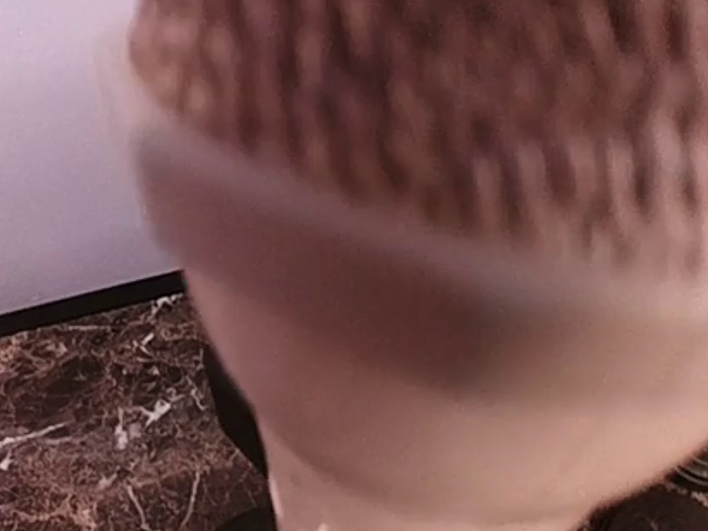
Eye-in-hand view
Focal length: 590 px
Q: Estimate depth: pixel (86, 326). Answer in centimetres.
A: 37.8 centimeters
Q: How far is pixel (47, 106) from where the picture was taken in centimetres?
A: 29.8 centimeters
Q: Determine whether pixel (11, 319) is located at a distance greater than 90 centimeters from the camera. (Y/N)
A: N
Q: Is pixel (66, 480) or is pixel (76, 356) the farther one from the camera?
A: pixel (76, 356)
Q: Which sits further from the lens, pixel (76, 293) or pixel (43, 97)?
A: pixel (76, 293)
Q: Not the pixel distance, the real one: how far is pixel (11, 319) from pixel (66, 480) in centimetres?
A: 13.6 centimeters
